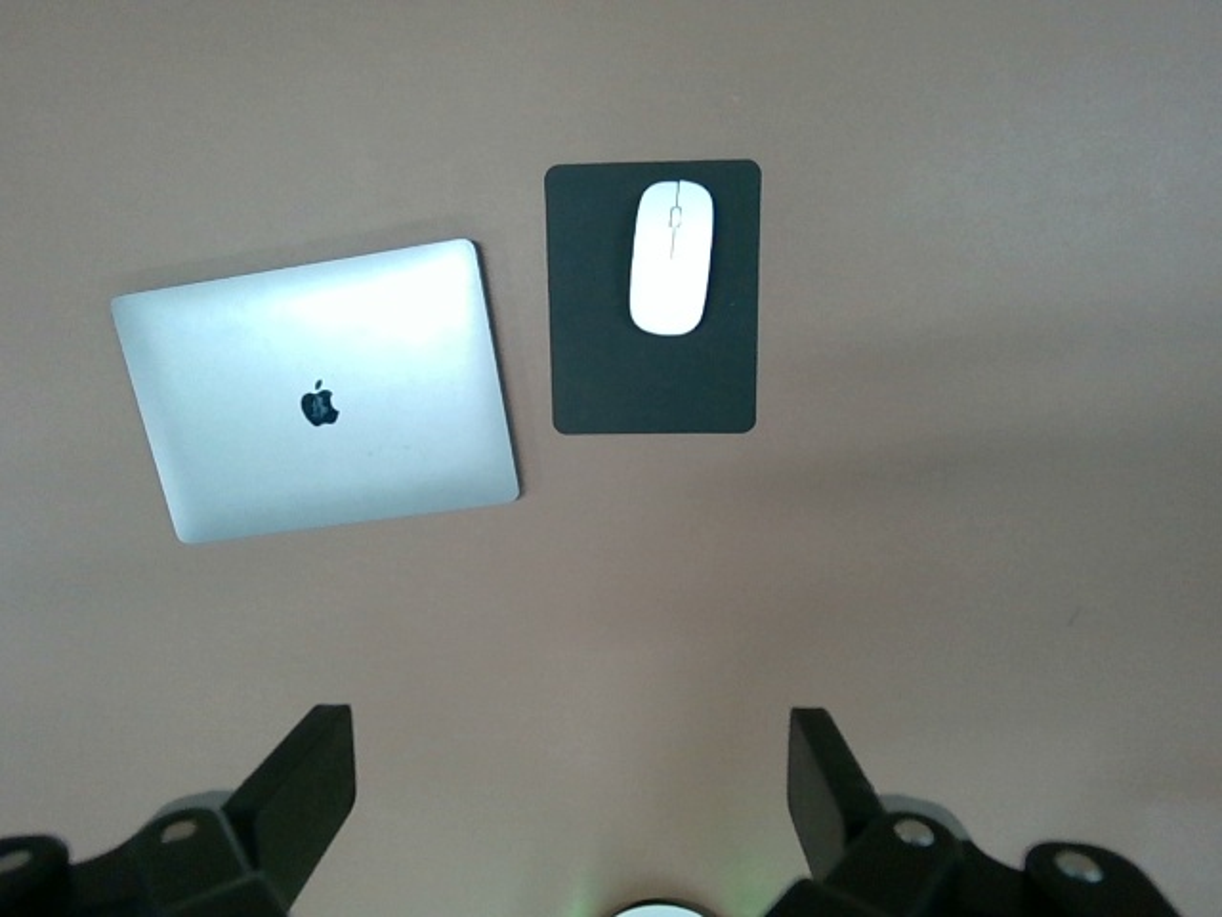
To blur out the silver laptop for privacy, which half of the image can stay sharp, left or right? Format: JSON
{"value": "right"}
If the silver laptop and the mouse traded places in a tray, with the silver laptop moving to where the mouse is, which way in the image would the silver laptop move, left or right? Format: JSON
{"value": "right"}
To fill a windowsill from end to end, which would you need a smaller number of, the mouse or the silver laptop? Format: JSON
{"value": "the silver laptop"}
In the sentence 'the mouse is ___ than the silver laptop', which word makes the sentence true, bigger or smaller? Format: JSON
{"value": "smaller"}
